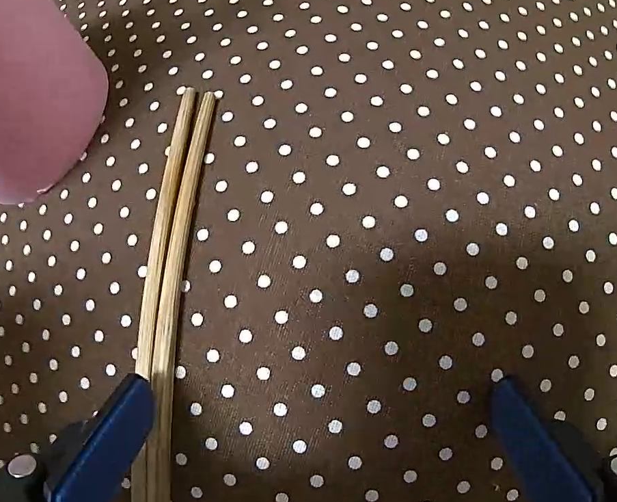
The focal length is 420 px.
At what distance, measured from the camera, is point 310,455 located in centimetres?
9.6

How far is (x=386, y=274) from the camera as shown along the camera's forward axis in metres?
0.107

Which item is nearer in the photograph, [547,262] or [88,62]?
[547,262]

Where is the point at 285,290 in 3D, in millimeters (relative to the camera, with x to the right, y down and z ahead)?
(-6, 10, 108)

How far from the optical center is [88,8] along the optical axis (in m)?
0.155

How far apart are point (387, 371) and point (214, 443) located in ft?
0.160

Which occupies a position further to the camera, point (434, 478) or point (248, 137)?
point (248, 137)

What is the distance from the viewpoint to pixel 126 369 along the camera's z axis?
0.107 meters

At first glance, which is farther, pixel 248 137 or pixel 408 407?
pixel 248 137

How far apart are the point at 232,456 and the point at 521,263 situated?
0.092m

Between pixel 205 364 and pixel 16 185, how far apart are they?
0.095 m

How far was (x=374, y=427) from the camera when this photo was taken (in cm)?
9.7

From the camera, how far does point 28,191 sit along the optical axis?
0.416 ft

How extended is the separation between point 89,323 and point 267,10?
0.403 ft

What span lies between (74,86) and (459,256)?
0.441 feet

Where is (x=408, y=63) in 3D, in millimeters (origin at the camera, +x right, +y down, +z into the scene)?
(32, -61, 124)

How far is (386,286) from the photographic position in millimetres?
106

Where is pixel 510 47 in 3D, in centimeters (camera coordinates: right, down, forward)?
(7.0, -7.1, 12.2)

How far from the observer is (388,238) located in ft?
0.358

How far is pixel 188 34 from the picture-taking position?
0.138 metres

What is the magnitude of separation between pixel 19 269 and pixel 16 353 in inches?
1.14
